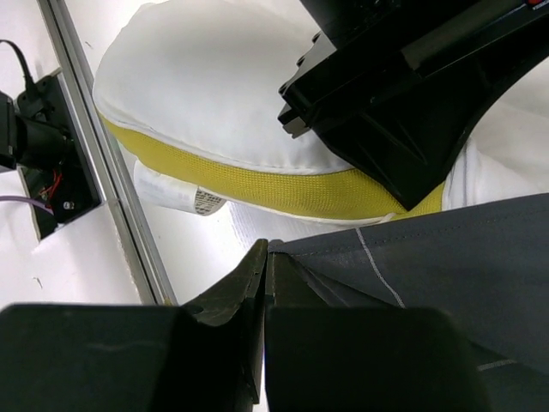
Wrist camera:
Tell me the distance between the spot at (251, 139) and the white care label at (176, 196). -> About 7.7 centimetres
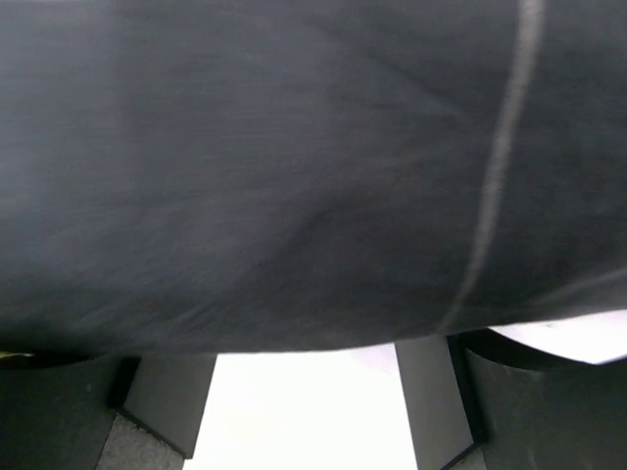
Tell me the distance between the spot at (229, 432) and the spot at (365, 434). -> About 10.9 centimetres
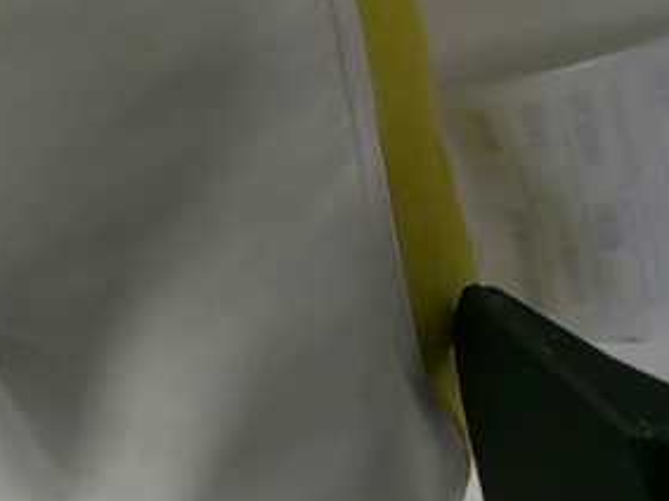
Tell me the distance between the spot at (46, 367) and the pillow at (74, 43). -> About 5.4 centimetres
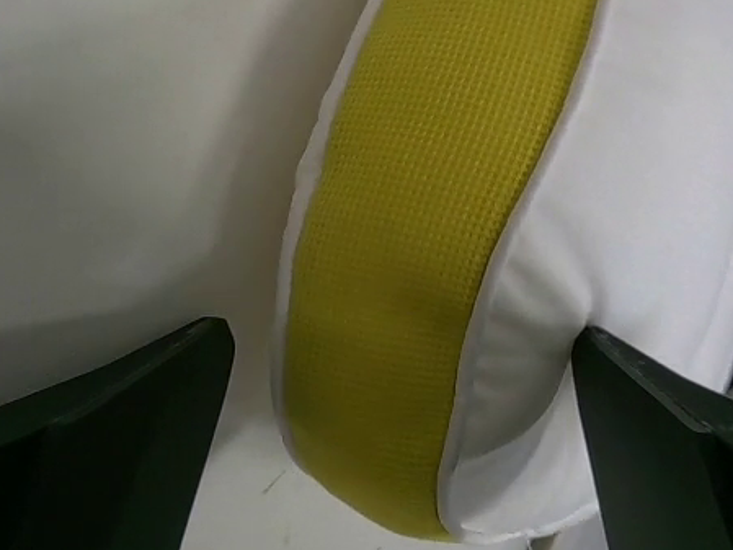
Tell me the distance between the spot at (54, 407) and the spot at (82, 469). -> About 1.1 centimetres
